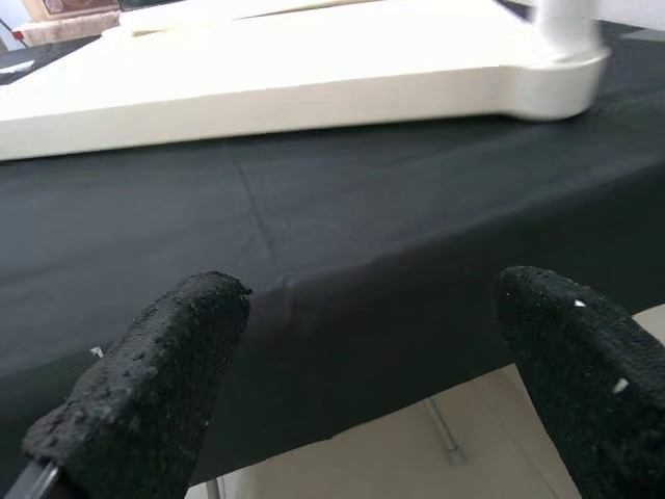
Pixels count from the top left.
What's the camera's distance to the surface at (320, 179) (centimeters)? approx. 27.3 centimeters
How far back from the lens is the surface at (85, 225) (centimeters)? approx. 25.7 centimeters
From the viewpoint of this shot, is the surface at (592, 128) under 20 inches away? yes
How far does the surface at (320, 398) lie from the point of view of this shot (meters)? approx. 0.232 meters
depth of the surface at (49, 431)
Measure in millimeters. approx. 53 millimeters
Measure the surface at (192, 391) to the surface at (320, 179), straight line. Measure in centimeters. approx. 21.2 centimeters
